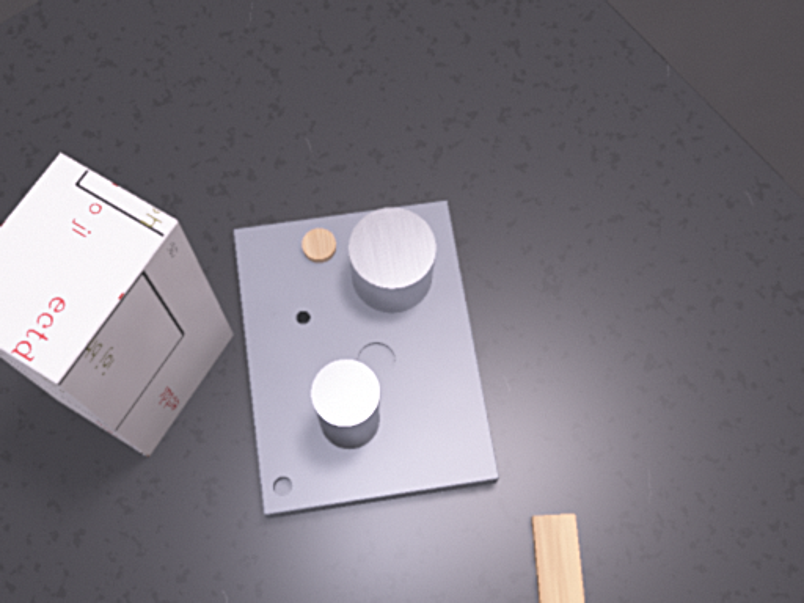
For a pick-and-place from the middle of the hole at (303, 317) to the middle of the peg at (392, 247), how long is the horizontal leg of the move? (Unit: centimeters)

approximately 5.7cm

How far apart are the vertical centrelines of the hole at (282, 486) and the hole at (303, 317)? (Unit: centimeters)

approximately 9.5cm

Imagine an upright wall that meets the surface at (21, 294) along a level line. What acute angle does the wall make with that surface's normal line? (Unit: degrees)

approximately 0 degrees

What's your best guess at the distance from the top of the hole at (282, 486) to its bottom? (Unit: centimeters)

approximately 0.9cm

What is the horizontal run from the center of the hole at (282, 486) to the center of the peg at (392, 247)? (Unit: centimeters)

approximately 13.4cm

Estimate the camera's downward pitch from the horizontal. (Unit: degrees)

approximately 70 degrees

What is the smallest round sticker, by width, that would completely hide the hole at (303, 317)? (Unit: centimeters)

approximately 0.8cm

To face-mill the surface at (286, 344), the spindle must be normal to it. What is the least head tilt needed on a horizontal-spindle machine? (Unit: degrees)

approximately 90 degrees

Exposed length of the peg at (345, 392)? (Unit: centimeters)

approximately 6.1cm

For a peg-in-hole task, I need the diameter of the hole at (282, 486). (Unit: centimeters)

approximately 1.0cm

